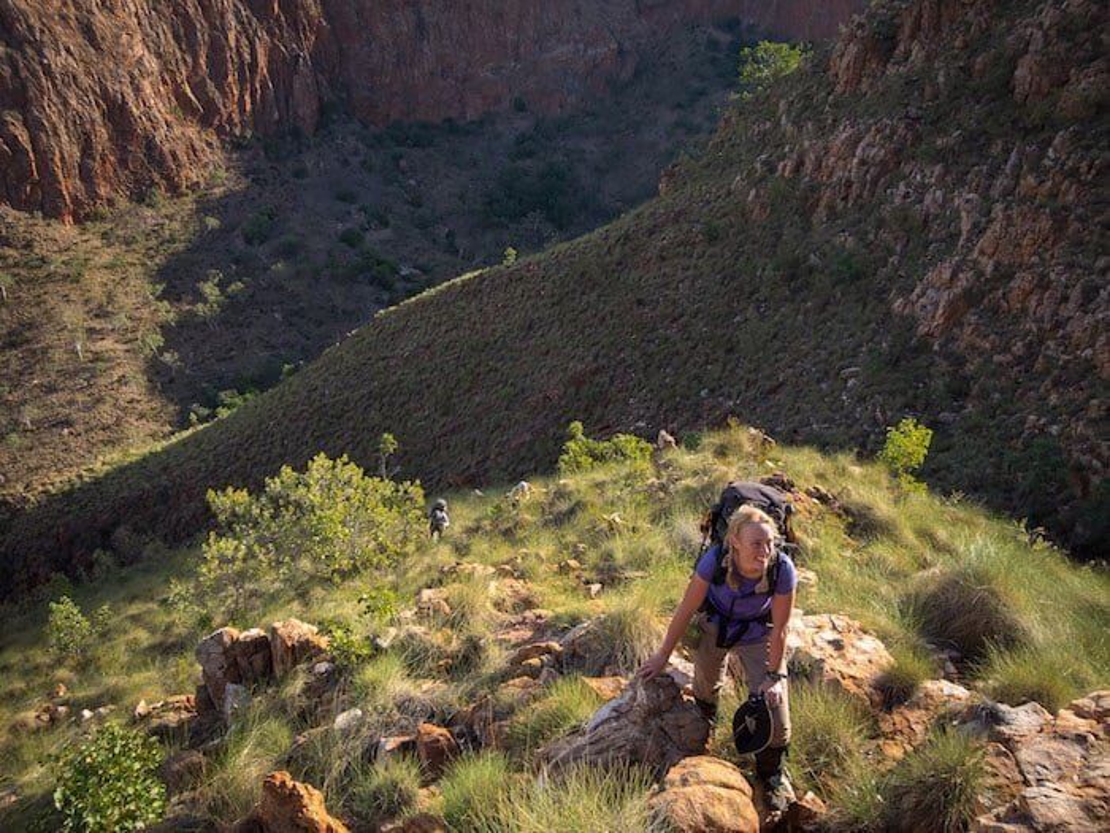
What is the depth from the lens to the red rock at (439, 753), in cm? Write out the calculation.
Opposite edges: (433, 723), (433, 778)
Actual size parallel to the image plane ≈ 32.4 cm
Apparent size = 778 − 723 = 55 px
Focal length ≈ 690 px
Distance = focal length × actual size ÷ apparent size = 690 × 32.4 ÷ 55 = 406.5 cm
